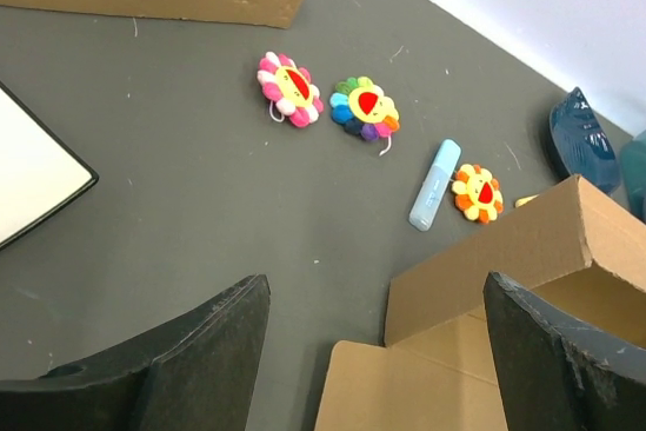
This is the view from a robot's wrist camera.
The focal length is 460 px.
Q1. Do your fingertips sit left of the flower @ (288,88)?
[A] No [B] Yes
A1. [A]

Q2. If we drive the gripper forward 5 inches, do the fingertips go past the point where they'd be even with the flower?
[A] No [B] Yes
A2. [A]

